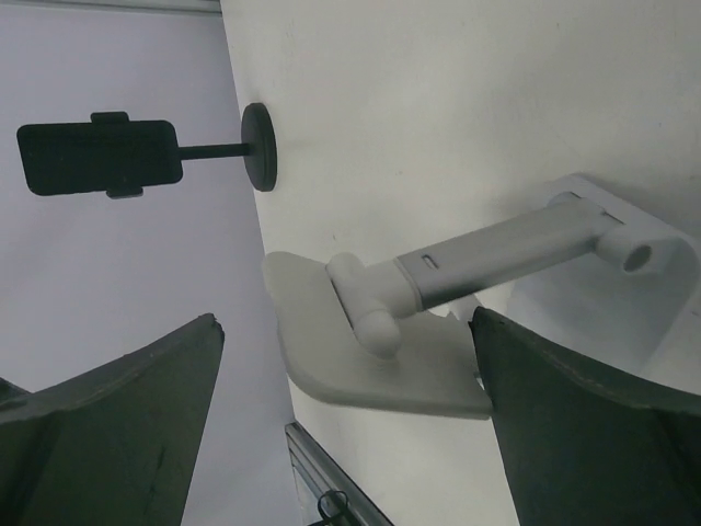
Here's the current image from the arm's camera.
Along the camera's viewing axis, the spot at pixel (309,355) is 11.4 centimetres out.
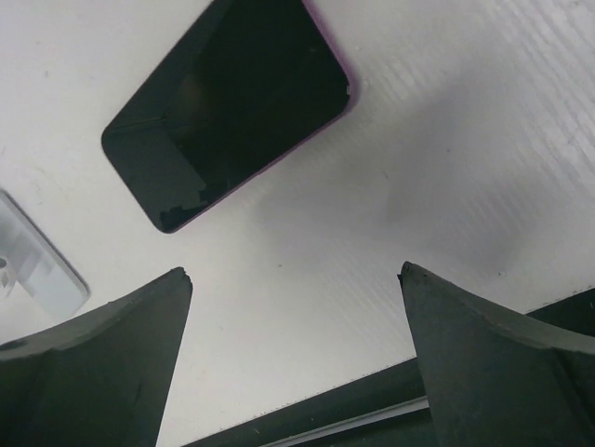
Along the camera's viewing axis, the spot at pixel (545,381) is 6.2 centimetres out.
